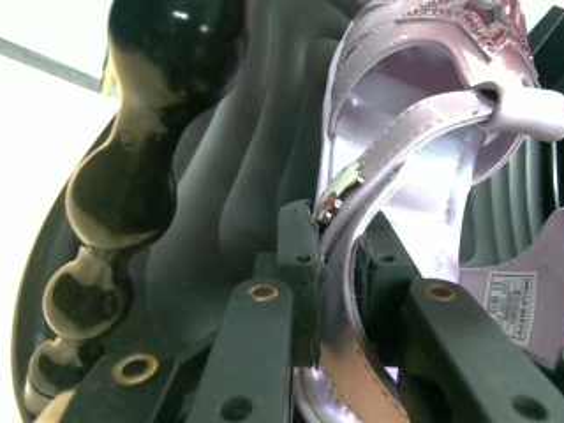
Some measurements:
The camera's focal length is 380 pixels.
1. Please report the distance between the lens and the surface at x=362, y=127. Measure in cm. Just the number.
12.5
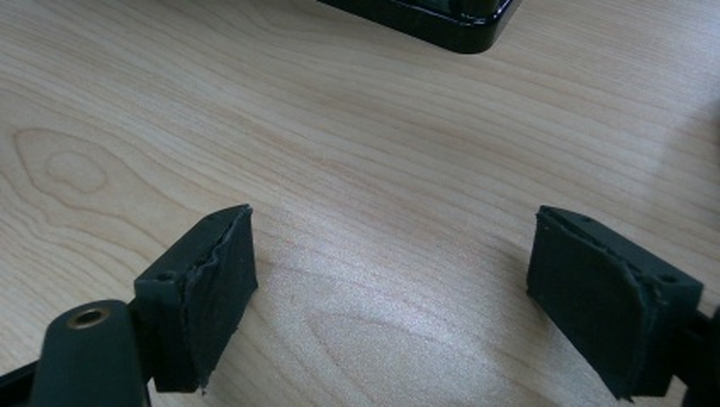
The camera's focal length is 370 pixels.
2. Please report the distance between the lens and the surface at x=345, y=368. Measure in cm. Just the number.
9.1
